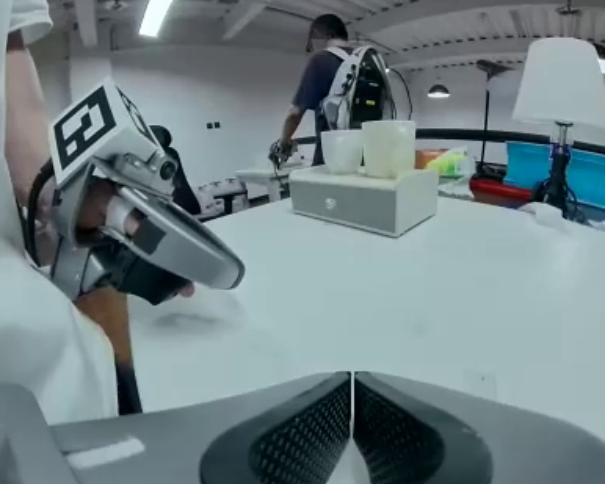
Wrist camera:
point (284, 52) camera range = 3741 mm.
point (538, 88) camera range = 277 mm.
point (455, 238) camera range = 282 mm.
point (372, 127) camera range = 351 mm.
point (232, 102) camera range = 3552 mm.
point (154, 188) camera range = 202 mm.
